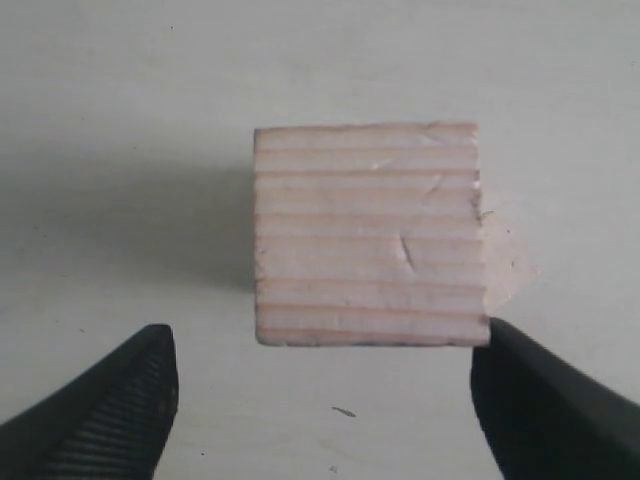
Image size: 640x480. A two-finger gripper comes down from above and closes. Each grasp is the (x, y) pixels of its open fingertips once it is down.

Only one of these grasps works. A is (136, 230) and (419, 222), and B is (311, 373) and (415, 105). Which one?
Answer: B

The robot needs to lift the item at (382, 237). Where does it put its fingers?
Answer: [[229, 239], [499, 233]]

